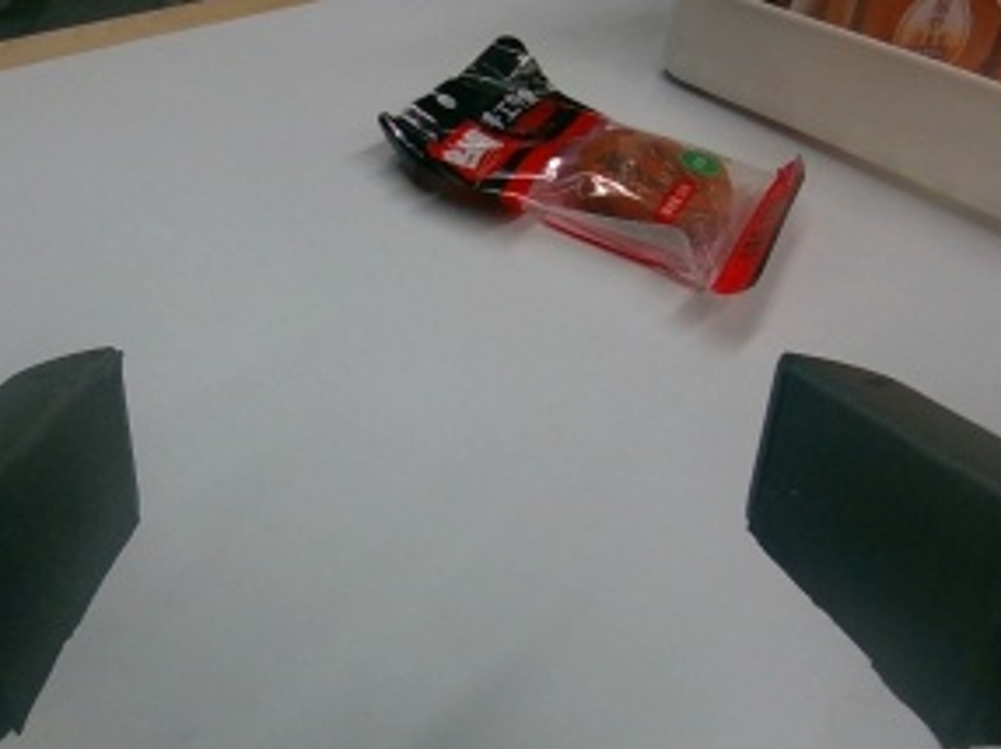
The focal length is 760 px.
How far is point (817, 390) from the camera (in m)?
0.077
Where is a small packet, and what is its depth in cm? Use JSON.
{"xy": [495, 138], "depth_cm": 31.4}
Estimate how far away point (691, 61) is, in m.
0.381
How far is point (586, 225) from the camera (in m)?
0.281
